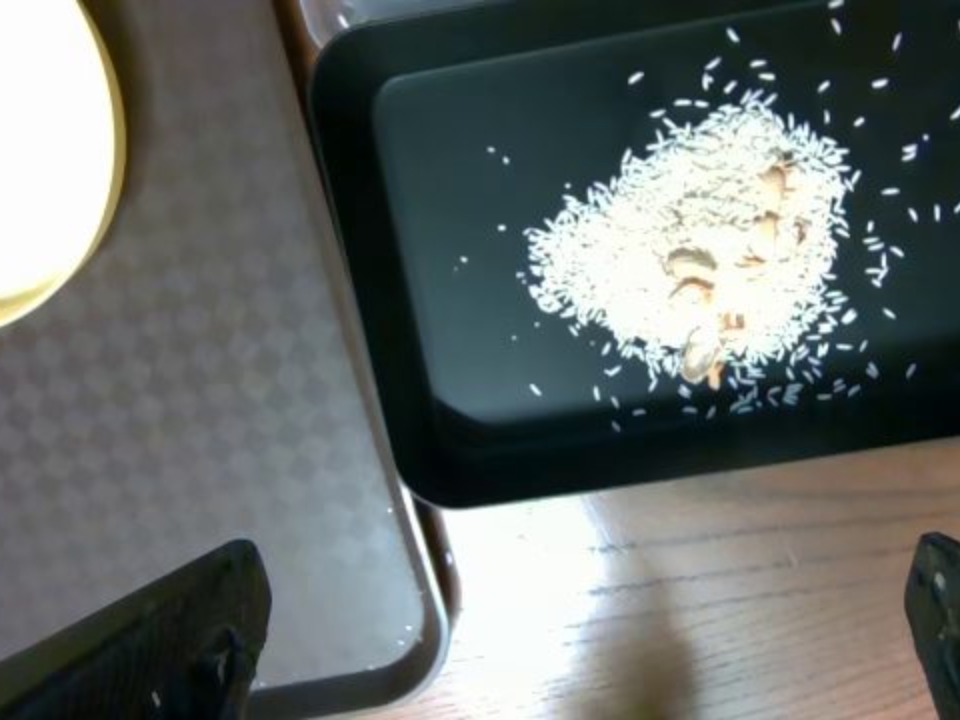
**Question:** On which side, left or right, of the fingers is the black tray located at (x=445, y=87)?
**Answer:** left

**Question:** Estimate the left/right move needed to align the gripper with the pale yellow plate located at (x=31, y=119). Use centimeters.
**Answer:** left: 23.1 centimetres

